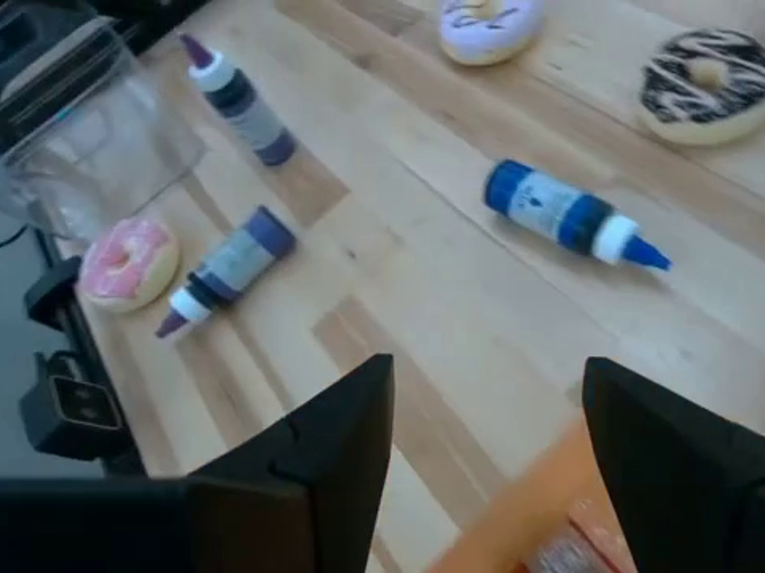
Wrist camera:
How far does the camera sit from the small bottle near [557, 209]?
=> 30.1 cm
how wide the small bottle near [557, 209] is?
=> 3.3 cm
The length of the small bottle near [557, 209] is what?
=> 11.9 cm
how far away is the white cap near [620, 228] from the camera in this shot
=> 28.7 cm
Report the point-to-point distance between the white cap near [620, 228] and the small bottle near [557, 209].
=> 3.8 cm
